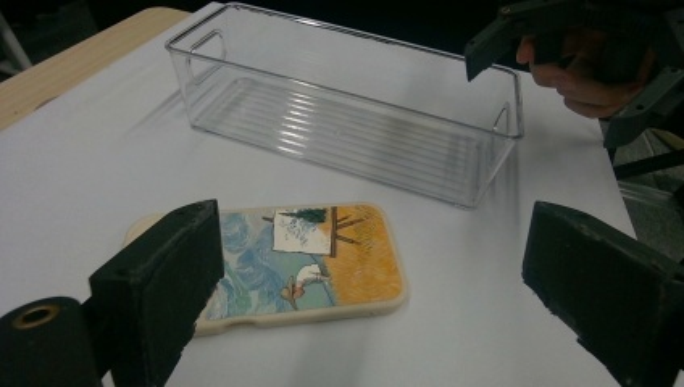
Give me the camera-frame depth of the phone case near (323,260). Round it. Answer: approx. 9 inches
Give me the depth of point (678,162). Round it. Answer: approx. 46 inches
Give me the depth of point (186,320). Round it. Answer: approx. 3 inches
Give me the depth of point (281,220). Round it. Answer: approx. 9 inches
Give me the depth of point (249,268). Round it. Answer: approx. 8 inches
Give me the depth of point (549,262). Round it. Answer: approx. 3 inches
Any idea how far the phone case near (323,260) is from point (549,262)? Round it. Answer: approx. 6 inches
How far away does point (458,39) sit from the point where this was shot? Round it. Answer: approx. 20 inches
